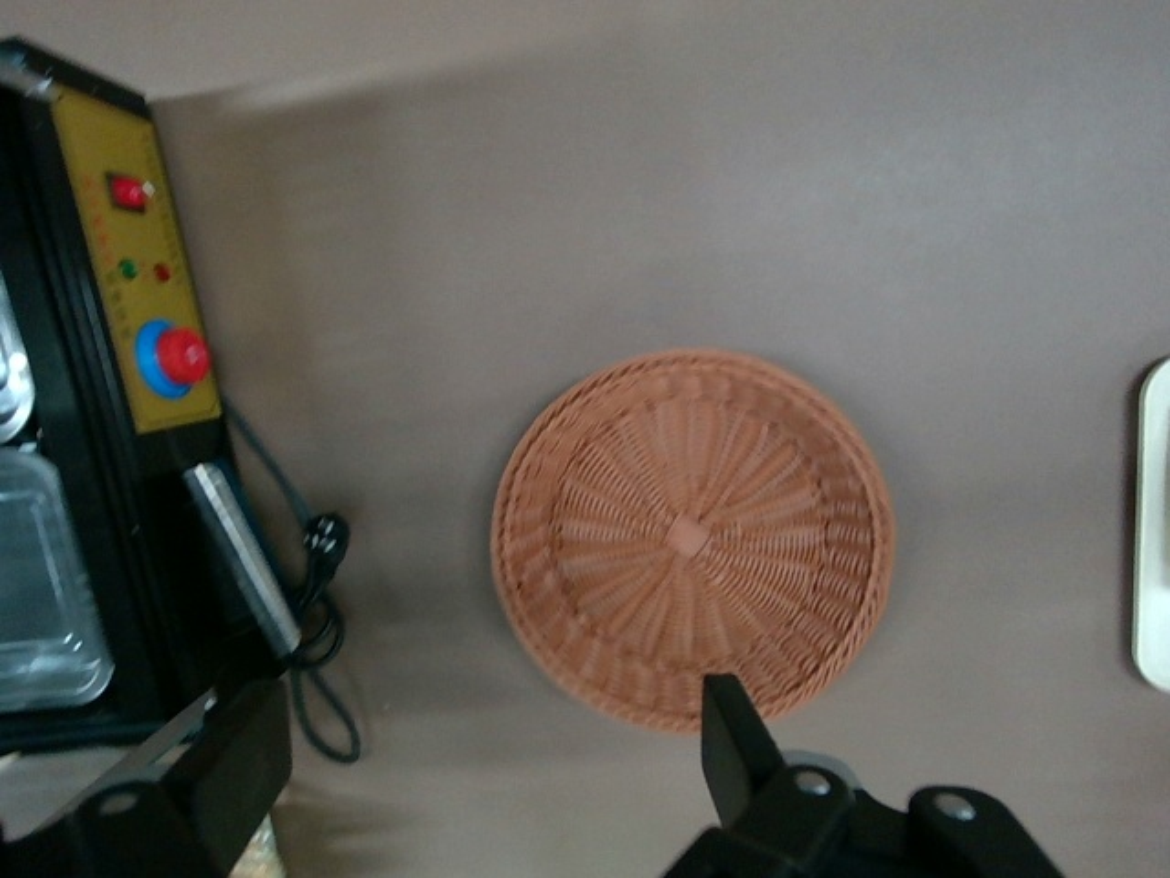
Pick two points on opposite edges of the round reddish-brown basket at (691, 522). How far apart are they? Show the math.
Real size ≈ 29.0 cm
Edge pixels: (494, 574), (888, 503)
Size in the image = √((888 - 494)² + (574 - 503)²) = 400 px
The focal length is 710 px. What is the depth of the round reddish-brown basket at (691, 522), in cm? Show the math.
Depth = focal length · real size / size in the image = 710 · 29.0 / 400 = 51.5 cm
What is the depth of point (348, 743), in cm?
63.3
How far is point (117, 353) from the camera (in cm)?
46.8
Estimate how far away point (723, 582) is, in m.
0.561
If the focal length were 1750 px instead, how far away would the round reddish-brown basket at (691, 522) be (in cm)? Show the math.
Depth = focal length · real size / size in the image = 1750 · 29.0 / 400 = 126.9 cm
